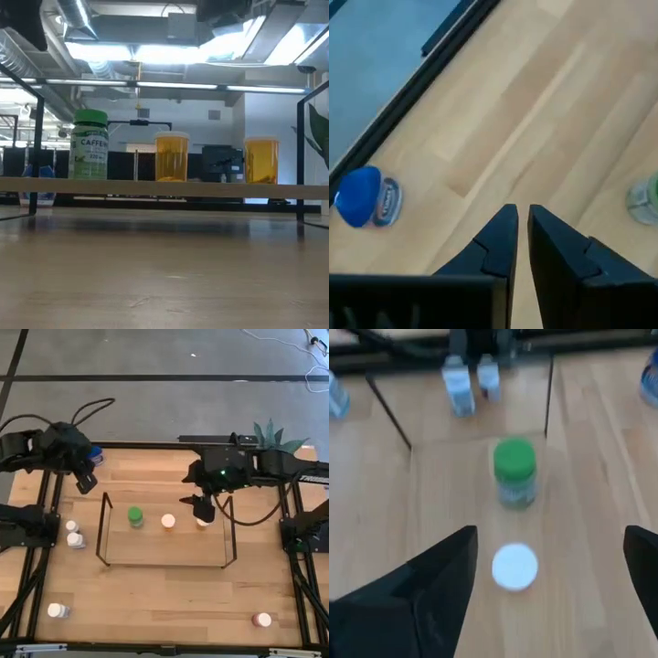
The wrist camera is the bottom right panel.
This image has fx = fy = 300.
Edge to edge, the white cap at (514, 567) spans 46 mm.
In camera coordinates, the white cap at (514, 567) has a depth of 295 mm.
